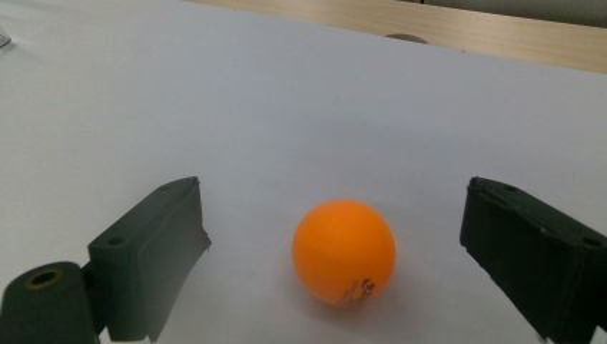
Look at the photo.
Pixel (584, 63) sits 236 mm from the camera.
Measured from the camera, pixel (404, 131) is 178 mm away.
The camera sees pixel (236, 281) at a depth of 135 mm.
